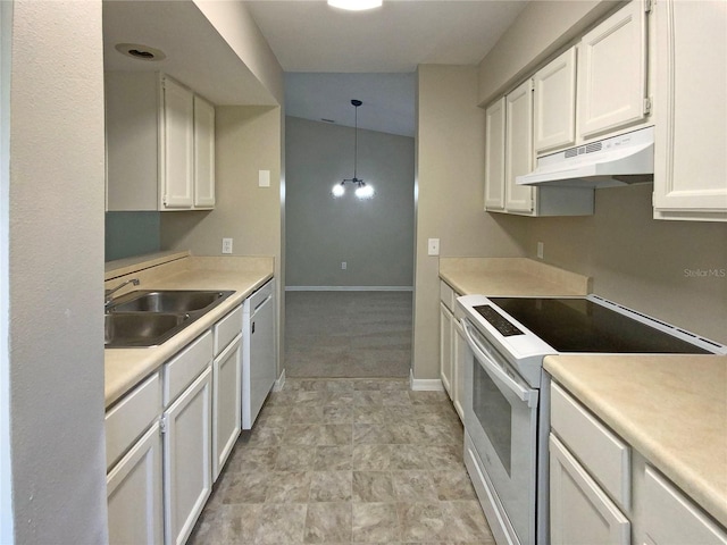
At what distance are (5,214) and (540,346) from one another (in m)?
1.41

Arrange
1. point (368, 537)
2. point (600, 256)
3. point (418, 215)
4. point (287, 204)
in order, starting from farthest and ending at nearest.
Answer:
point (287, 204) > point (418, 215) > point (600, 256) > point (368, 537)

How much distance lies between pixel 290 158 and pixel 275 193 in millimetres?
4849

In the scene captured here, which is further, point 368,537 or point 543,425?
point 368,537

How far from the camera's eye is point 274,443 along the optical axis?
9.13 feet

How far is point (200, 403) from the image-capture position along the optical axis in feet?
6.41

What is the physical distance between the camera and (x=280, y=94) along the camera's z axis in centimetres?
347

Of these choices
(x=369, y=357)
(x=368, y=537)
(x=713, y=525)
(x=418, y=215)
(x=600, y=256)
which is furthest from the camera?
(x=369, y=357)

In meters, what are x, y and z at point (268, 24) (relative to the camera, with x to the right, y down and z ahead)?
(-0.53, -1.38, 2.70)

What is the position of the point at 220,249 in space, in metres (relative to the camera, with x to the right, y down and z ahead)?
(-1.02, -0.17, 3.48)

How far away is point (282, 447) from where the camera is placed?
2.73 meters

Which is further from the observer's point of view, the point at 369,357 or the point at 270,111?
the point at 369,357

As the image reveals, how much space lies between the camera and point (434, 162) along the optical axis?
11.4 ft

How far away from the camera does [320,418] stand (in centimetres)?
313

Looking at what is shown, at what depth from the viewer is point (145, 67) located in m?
2.45

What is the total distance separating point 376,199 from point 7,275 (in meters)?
7.59

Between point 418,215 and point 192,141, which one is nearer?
point 192,141

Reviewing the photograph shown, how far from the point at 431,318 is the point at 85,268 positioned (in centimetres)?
290

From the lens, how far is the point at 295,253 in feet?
26.8

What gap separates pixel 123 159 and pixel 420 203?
1.92m

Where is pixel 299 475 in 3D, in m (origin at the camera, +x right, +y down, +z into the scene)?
(-0.32, 1.02, 2.45)

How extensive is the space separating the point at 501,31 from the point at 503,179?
85 centimetres

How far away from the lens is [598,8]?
1.73 m
